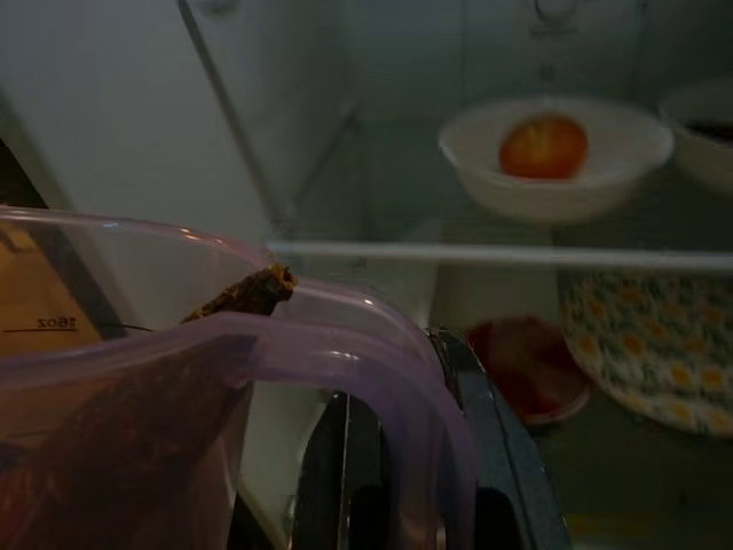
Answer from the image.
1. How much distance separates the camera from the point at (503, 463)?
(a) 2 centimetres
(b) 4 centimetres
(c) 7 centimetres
c
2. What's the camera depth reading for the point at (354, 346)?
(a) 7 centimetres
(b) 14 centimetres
a
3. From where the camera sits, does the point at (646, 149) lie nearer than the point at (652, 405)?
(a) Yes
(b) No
a
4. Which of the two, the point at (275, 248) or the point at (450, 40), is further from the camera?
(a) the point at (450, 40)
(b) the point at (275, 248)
a
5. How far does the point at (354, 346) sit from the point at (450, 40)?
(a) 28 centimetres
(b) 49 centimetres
b
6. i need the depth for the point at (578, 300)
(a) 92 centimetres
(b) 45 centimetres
b
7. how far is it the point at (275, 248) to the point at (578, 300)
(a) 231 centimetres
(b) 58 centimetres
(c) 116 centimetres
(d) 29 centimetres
d
